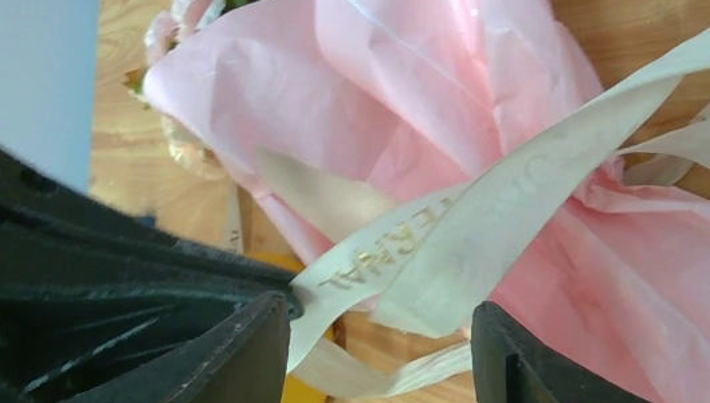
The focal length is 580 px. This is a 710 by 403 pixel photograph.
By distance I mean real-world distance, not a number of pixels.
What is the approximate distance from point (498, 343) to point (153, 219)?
1.825 ft

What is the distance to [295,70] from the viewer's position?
0.30 m

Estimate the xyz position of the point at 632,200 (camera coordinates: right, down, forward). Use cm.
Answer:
(9.2, 0.0, 18.3)

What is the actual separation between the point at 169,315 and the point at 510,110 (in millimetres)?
131

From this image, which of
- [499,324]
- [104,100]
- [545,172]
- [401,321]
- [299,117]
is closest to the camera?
[499,324]

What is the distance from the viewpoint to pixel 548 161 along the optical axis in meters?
0.15

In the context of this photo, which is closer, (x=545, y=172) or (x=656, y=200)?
(x=545, y=172)

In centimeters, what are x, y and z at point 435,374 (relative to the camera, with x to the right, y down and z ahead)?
(4.2, 9.0, 29.2)

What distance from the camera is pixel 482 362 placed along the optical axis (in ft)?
0.39

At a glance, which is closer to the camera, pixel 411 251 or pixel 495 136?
pixel 411 251

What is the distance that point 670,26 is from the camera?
0.708ft

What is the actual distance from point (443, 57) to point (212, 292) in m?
0.13

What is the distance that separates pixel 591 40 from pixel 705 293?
0.408 feet

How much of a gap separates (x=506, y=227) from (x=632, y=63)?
0.390 ft

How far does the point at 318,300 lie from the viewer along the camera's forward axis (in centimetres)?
18.2

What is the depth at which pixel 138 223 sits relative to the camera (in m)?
0.17

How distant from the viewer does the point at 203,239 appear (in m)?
0.52

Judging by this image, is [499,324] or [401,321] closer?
[499,324]

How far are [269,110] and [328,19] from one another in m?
0.07

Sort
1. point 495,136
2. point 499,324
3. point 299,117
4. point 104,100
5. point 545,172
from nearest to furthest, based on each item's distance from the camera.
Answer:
point 499,324
point 545,172
point 495,136
point 299,117
point 104,100

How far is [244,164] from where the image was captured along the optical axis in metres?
0.29

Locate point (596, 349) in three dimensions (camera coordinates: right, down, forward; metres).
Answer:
(0.080, 0.049, 0.182)

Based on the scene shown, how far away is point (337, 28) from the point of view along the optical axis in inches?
9.56
